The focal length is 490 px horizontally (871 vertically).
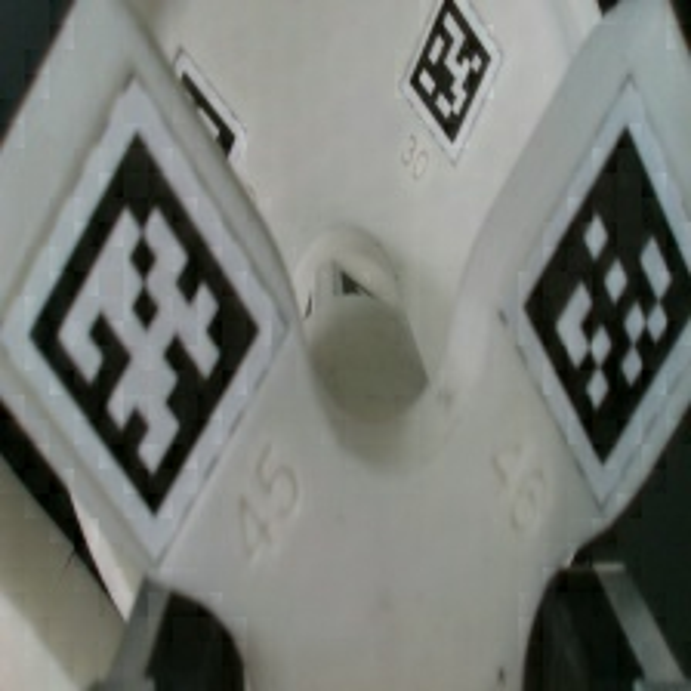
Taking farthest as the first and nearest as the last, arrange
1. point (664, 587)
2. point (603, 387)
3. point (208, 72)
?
point (664, 587), point (208, 72), point (603, 387)

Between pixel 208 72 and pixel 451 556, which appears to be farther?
pixel 208 72

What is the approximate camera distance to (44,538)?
18.1cm

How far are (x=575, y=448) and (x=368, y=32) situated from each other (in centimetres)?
12.0

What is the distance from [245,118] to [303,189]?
0.078 ft

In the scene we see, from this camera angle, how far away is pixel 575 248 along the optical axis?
2.41 inches

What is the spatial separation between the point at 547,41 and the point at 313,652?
0.147 m

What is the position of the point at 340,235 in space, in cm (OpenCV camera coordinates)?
(-0.3, -2.1, 17.1)

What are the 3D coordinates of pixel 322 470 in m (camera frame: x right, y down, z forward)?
(-0.004, 0.010, 0.068)

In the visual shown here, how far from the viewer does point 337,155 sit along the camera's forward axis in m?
0.170

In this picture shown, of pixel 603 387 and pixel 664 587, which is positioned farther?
pixel 664 587

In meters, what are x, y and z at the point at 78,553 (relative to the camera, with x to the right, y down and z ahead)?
(-0.106, 0.047, 0.190)

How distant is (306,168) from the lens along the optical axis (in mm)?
170

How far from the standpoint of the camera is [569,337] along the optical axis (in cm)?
6.3

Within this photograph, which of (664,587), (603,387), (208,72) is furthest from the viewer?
(664,587)

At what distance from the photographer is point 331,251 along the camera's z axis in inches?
6.56

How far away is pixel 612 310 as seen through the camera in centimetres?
6.3

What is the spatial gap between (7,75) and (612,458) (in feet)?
0.604

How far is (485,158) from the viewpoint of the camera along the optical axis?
175 mm

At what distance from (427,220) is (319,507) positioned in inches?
4.69

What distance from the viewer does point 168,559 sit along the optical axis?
67 millimetres

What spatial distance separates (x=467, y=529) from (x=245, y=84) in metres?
0.124

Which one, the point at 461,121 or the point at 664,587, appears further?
the point at 664,587
